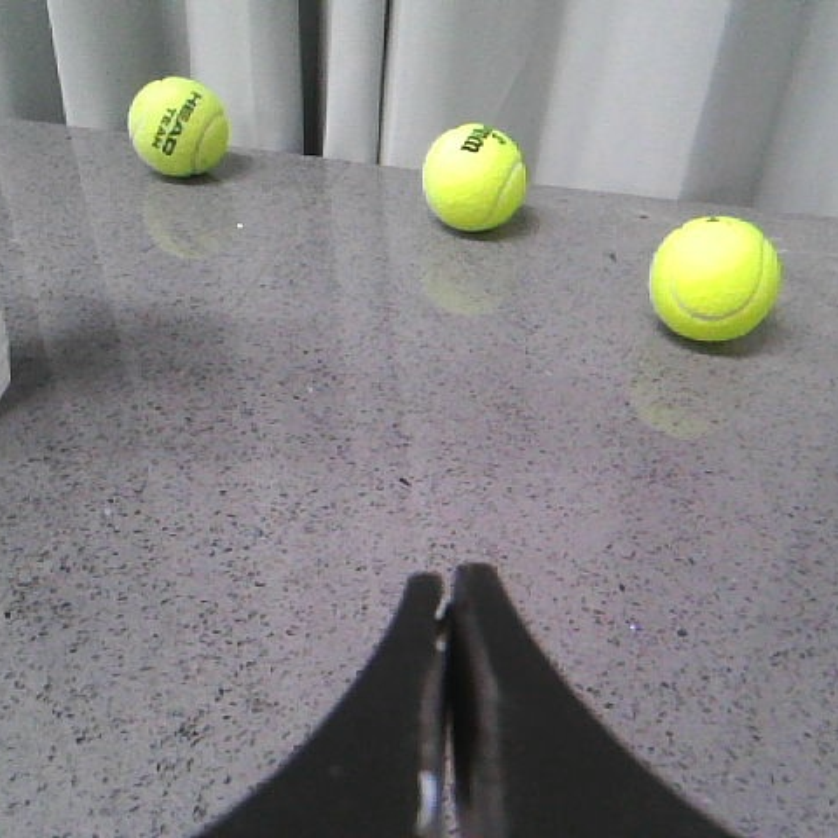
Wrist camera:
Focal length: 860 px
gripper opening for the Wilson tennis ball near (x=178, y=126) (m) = 0.07
